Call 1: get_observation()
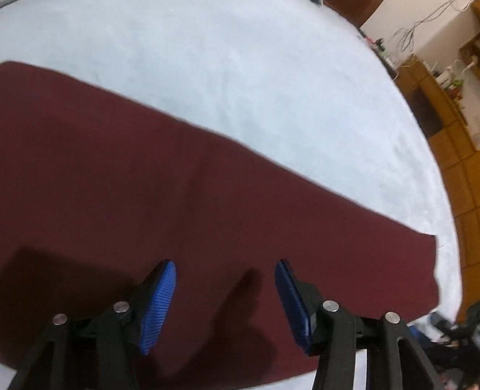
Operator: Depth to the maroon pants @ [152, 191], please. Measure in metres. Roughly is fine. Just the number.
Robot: 0.13
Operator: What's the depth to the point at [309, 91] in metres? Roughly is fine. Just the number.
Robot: 0.30
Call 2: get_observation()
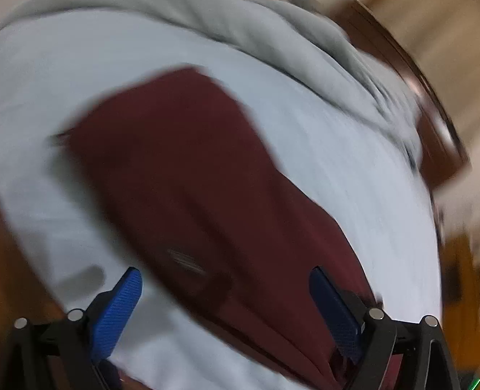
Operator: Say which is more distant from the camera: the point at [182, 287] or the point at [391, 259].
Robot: point at [391, 259]
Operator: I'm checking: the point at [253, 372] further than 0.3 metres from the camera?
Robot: No.
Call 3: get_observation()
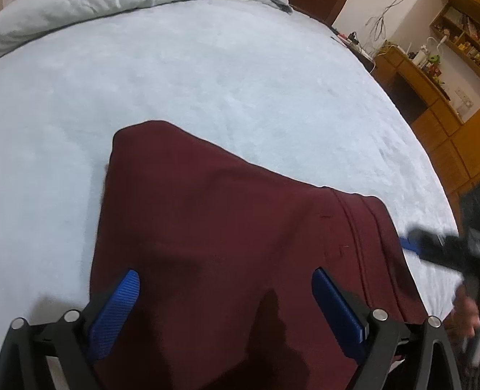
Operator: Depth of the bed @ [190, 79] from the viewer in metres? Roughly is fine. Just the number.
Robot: 0.32
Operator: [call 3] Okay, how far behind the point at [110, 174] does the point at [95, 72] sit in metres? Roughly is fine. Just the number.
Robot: 0.08
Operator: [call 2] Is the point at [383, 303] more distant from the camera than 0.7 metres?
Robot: No.
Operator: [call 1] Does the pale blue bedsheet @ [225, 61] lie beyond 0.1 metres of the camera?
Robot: Yes.
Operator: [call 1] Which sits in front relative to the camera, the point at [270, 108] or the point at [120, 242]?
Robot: point at [120, 242]
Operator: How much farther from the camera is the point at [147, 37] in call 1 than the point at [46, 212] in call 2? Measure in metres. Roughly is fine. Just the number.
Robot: 0.08
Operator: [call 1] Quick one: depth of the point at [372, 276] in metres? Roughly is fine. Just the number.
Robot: 0.19
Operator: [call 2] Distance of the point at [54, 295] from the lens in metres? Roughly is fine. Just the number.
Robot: 0.10
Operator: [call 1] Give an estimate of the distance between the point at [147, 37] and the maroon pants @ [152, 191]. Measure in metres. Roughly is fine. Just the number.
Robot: 0.20
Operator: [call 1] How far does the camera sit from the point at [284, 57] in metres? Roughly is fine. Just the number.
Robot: 0.32
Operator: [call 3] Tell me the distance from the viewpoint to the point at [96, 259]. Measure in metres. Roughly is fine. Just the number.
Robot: 0.14
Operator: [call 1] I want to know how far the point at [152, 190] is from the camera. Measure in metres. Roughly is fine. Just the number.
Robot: 0.13
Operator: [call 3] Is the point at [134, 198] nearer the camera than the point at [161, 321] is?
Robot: No.
